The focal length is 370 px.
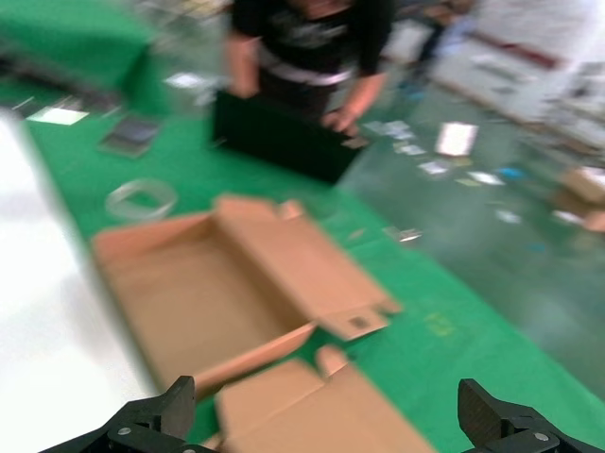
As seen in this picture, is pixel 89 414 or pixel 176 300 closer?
pixel 89 414

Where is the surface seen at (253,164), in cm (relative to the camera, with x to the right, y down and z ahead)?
(-11.8, -15.0, 86.6)

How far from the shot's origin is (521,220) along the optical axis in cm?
325.1

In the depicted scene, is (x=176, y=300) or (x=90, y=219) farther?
(x=90, y=219)

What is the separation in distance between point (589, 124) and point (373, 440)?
5557 mm

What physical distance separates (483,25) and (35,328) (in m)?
6.100

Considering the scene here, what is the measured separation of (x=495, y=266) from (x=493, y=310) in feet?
6.524

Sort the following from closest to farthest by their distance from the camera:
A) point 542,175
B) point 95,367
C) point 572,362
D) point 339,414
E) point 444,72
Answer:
1. point 95,367
2. point 339,414
3. point 572,362
4. point 542,175
5. point 444,72

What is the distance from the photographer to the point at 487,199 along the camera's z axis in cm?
336.6

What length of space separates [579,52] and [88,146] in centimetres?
565.8

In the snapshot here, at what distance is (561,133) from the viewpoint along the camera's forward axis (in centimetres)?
471.5

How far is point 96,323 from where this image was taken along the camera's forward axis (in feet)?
1.376

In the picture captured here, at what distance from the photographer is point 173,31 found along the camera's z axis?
4.048 meters

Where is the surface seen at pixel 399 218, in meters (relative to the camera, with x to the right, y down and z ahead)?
(0.653, -0.072, 2.554)

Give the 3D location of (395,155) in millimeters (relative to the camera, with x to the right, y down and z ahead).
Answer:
(872, -707, 3546)

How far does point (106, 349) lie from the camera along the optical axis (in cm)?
39.8

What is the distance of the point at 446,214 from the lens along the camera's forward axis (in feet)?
9.401

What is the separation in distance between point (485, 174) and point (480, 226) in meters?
1.216

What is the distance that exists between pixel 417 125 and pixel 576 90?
202.2 cm

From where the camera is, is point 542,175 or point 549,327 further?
point 542,175

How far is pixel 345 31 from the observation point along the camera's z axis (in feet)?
3.076

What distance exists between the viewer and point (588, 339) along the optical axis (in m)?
2.135

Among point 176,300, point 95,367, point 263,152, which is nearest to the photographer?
point 95,367
